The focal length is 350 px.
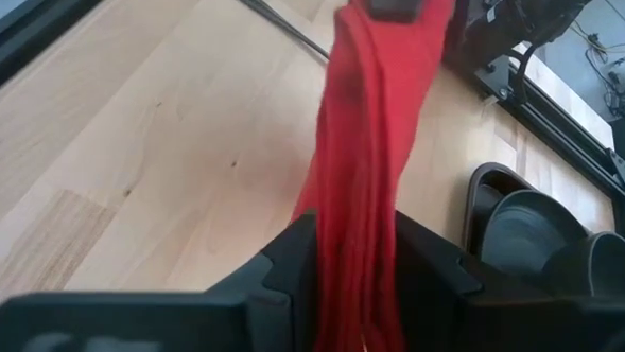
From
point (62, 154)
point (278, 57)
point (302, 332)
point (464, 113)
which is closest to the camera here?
point (302, 332)

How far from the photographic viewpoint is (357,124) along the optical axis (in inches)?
3.50

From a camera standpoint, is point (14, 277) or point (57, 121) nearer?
point (14, 277)

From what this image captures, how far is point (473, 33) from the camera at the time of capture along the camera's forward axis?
0.43m

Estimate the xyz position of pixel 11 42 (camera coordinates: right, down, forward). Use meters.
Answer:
(-0.187, -0.083, 0.214)

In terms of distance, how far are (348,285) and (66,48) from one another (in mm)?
258

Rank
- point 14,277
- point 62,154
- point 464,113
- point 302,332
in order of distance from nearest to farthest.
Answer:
point 302,332
point 14,277
point 62,154
point 464,113

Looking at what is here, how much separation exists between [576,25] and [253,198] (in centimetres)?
421.2

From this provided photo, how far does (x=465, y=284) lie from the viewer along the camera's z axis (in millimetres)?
63

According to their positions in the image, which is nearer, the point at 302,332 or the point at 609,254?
the point at 302,332

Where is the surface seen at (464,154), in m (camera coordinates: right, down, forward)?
(0.181, -0.026, 0.410)

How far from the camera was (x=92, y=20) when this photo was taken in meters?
0.25

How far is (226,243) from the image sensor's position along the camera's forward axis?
0.24 metres

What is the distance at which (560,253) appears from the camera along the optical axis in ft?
1.13

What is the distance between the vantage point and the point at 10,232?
187 millimetres

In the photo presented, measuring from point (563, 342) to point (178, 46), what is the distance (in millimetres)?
298

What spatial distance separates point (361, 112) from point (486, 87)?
17.09 inches

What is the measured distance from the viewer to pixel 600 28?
3.40 meters

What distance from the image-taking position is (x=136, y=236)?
21.5 cm

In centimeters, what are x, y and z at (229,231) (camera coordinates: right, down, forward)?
(-5.8, 3.9, 24.5)

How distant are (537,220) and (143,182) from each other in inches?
16.37

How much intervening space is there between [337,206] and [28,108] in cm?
22.4

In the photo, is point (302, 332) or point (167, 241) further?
point (167, 241)
